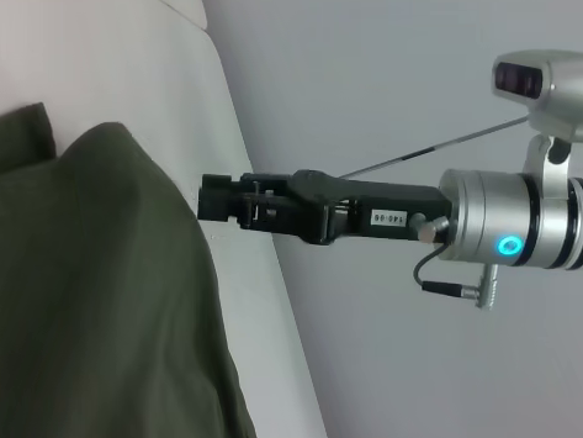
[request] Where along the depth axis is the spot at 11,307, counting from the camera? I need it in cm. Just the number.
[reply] 33.1
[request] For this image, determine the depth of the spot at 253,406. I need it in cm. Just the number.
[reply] 63.3
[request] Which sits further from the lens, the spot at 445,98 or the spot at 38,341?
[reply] spot at 445,98
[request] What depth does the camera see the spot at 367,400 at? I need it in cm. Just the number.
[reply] 83.6
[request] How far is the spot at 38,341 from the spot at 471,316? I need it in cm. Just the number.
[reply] 56.4
